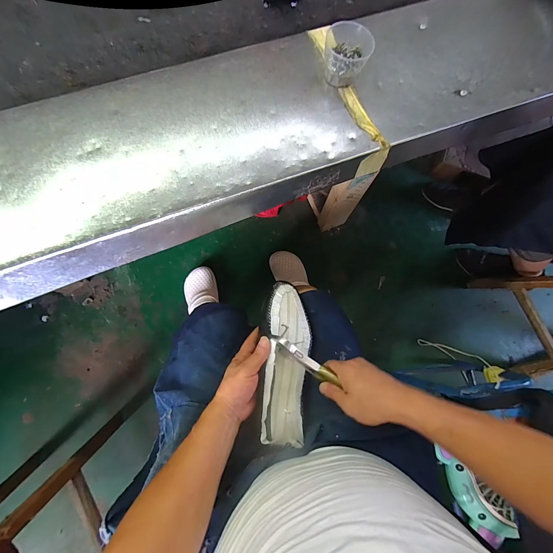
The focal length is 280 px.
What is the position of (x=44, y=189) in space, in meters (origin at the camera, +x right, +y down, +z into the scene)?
(-0.292, -0.109, 0.355)

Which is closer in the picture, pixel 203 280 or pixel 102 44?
pixel 102 44

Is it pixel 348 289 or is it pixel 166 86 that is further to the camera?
pixel 348 289

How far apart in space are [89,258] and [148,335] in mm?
709

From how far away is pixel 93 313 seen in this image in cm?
100.0

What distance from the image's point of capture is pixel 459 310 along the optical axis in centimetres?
106.6

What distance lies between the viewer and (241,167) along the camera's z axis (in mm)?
376

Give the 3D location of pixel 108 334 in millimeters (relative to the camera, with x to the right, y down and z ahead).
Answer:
(-588, 205, 991)

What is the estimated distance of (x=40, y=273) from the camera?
34.5 centimetres

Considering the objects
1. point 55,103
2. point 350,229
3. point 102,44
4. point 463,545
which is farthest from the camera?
point 350,229

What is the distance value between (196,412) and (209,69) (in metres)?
0.50

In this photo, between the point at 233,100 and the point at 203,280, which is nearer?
the point at 233,100

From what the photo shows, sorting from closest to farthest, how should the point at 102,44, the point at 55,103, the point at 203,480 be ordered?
the point at 203,480
the point at 55,103
the point at 102,44

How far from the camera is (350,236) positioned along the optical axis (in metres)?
1.07

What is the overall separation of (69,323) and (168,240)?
86.8cm

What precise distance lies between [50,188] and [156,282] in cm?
71.0

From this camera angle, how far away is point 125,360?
965 millimetres

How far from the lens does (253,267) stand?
3.525 ft

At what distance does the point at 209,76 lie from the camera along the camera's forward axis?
401 mm

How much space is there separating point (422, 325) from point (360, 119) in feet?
2.89

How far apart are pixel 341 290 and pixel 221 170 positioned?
29.08 inches

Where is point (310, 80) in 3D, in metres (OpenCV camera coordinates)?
(0.049, -0.283, 0.408)

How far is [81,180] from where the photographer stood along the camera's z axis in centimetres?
36.5
